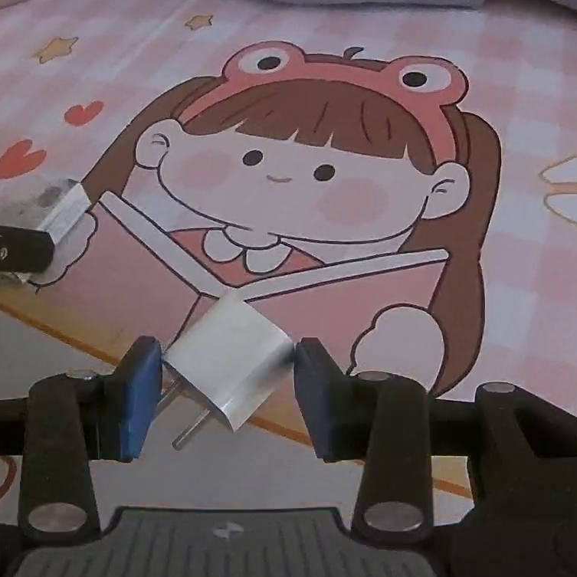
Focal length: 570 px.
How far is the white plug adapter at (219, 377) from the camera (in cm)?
14.4
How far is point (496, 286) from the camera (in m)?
0.20
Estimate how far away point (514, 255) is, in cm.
20.9
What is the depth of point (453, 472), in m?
0.16
